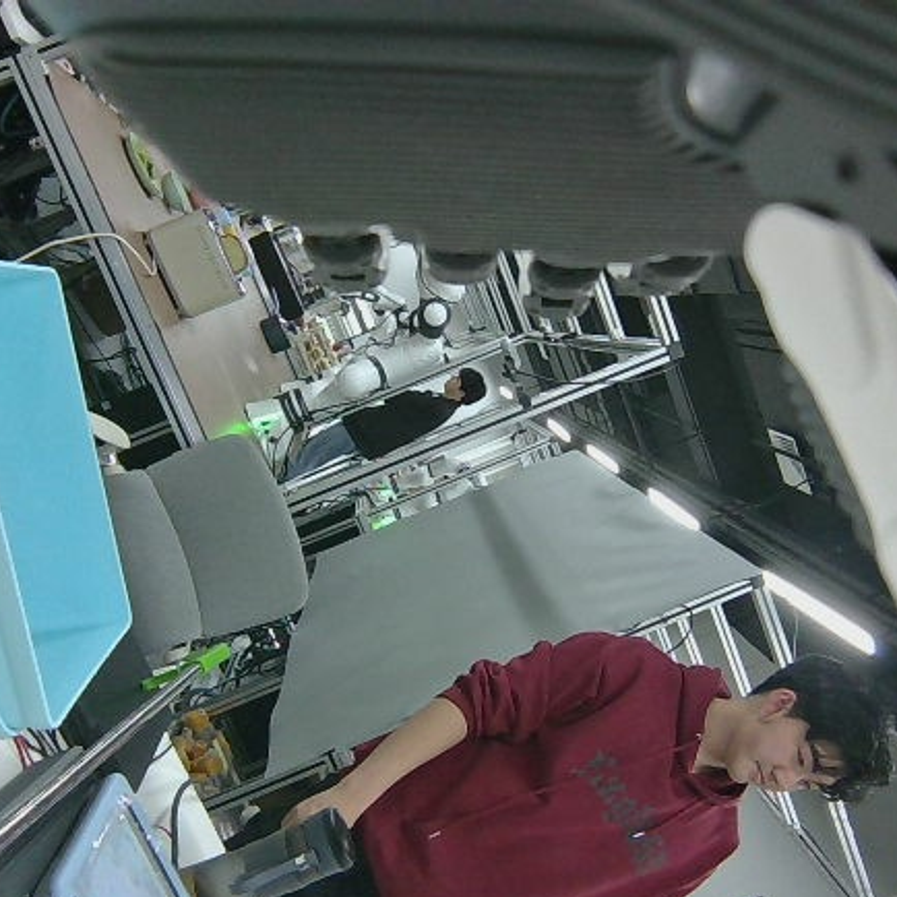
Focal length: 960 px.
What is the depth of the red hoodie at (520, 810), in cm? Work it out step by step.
Real size ≈ 57.6 cm
Edge pixels: (367, 857), (693, 759)
Size in pixels = sqrt((693 - 367)^2 + (857 - 759)^2) = 340 px
Distance = focal length * real size / size in pixels = 960 * 57.6 / 340 = 162.6 cm
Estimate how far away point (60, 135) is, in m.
2.16
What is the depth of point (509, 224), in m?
0.10
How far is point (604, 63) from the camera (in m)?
0.08
